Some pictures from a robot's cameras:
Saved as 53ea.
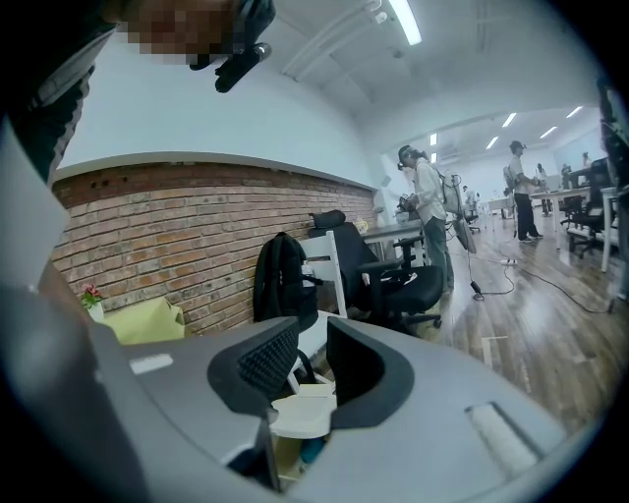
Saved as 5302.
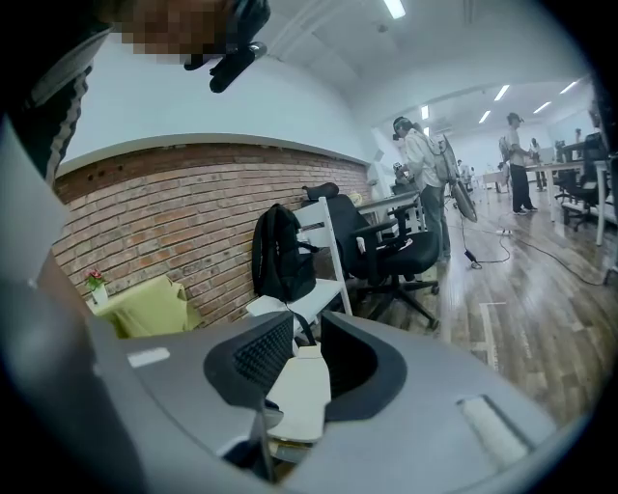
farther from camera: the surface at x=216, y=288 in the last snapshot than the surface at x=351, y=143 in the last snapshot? no
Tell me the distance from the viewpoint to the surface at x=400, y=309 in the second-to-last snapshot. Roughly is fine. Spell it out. six hundred twenty-two millimetres
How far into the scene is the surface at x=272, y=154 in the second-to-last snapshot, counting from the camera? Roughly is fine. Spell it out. nine hundred six millimetres
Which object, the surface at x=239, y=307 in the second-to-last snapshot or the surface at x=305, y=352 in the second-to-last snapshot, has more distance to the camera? the surface at x=239, y=307 in the second-to-last snapshot
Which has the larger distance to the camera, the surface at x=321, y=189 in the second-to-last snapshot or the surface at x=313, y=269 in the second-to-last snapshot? the surface at x=321, y=189 in the second-to-last snapshot
